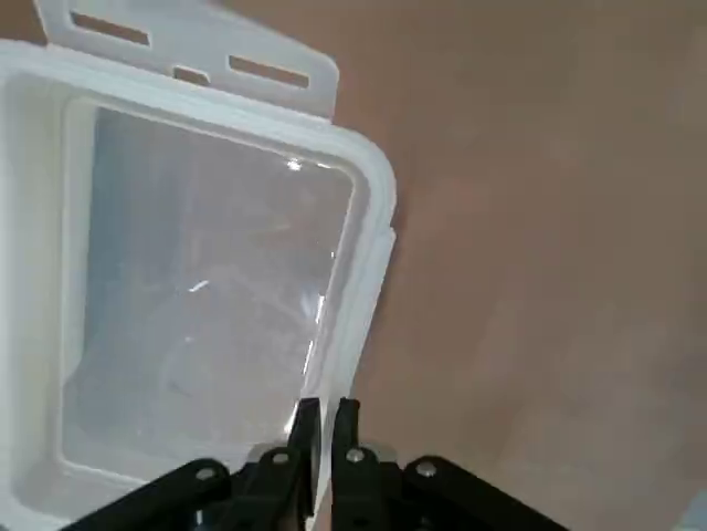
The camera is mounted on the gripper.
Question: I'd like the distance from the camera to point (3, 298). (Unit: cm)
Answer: Approximately 21.7 centimeters.

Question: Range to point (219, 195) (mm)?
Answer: Somewhere near 266 millimeters.

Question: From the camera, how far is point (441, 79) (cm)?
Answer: About 26.2 centimeters from the camera.

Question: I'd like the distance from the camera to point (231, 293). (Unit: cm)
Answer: Its depth is about 29.2 centimeters.

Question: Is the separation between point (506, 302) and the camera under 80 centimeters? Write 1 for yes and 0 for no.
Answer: 1

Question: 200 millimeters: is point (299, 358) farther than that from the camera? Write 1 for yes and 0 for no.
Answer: 1

